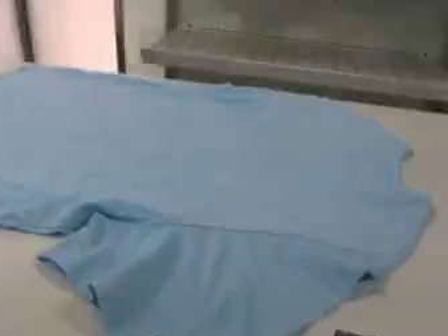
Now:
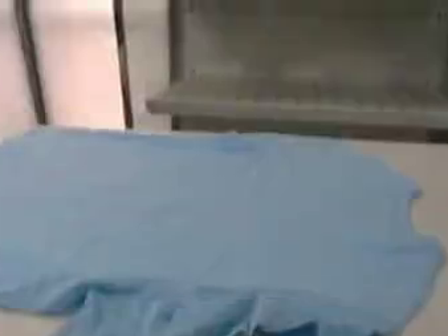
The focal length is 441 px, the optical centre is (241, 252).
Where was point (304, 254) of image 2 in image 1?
[298, 200]
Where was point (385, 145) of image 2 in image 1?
[381, 108]
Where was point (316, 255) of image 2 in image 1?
[310, 202]
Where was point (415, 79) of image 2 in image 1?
[413, 49]
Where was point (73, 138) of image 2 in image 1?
[67, 77]
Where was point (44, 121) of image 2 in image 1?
[30, 66]
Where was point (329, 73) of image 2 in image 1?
[328, 37]
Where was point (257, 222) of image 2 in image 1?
[253, 168]
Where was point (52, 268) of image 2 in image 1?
[49, 196]
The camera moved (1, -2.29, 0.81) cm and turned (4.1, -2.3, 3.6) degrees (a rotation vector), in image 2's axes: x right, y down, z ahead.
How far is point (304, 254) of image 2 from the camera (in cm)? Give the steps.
Match in image 1: (298, 200)
Lens distortion: small
Without the rotation = (298, 200) rotated by (-4.1, 2.3, -3.6) degrees = (313, 228)
Disparity in y = 228 - 254 = -26 px
Pixels from centre = 228 - 252 = -24 px
Depth = (focal length * move down - pixels from centre * move ahead) / disparity = (441 * (-2.29) - (-24) * 0.81) / (-26) = (-1009.89 - (-19.44)) / (-26) = -990.45 / (-26) = 38.1 cm
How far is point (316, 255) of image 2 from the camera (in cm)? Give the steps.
Match in image 1: (310, 202)
Lens distortion: small
Without the rotation = (310, 202) rotated by (-4.1, 2.3, -3.6) degrees = (325, 229)
Disparity in y = 229 - 255 = -26 px
Pixels from centre = 229 - 252 = -23 px
Depth = (focal length * move down - pixels from centre * move ahead) / disparity = (441 * (-2.29) - (-23) * 0.81) / (-26) = (-1009.89 - (-18.63)) / (-26) = -991.26 / (-26) = 38.1 cm
